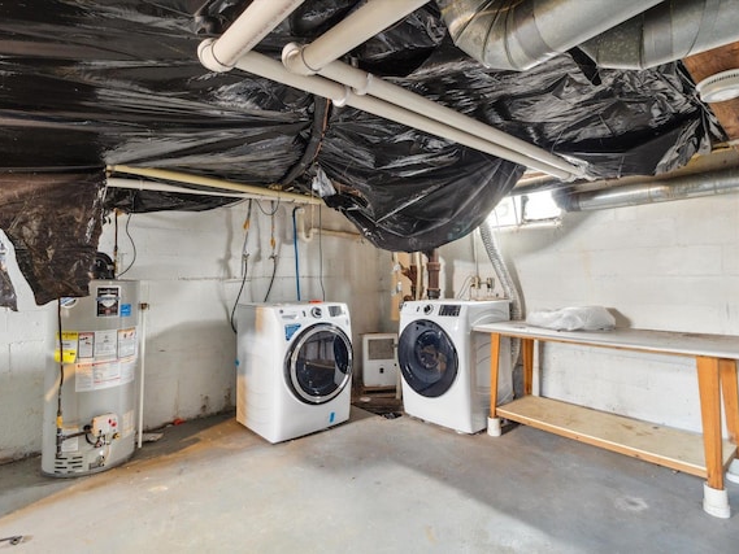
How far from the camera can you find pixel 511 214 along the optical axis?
326cm

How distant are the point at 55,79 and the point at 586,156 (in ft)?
7.33

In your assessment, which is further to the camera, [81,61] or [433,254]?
[433,254]

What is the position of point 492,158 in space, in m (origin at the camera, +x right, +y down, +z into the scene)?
(0.70, -0.67, 2.13)

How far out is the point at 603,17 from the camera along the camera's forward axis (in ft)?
2.42

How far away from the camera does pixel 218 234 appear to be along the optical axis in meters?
3.23

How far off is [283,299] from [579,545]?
281 centimetres

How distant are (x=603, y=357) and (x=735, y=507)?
1.08m

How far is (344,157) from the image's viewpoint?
1989 millimetres

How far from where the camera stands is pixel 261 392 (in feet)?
8.84

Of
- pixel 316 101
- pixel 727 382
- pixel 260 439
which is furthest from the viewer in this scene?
pixel 260 439

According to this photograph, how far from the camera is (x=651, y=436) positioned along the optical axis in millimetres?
2232

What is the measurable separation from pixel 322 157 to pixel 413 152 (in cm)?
49

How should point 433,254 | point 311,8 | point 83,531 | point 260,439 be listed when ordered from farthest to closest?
point 433,254
point 260,439
point 83,531
point 311,8

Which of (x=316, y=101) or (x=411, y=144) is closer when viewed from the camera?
(x=316, y=101)

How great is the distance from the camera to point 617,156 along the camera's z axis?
191 cm

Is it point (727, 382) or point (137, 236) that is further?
point (137, 236)

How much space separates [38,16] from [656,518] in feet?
9.46

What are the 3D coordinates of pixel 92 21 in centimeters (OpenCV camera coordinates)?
(-64, -59, 86)

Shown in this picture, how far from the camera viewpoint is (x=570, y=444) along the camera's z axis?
258 centimetres

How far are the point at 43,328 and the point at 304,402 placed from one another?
5.87 feet

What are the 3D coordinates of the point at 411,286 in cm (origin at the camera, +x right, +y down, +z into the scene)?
(42, 9, 379)

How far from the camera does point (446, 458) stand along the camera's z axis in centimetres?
238
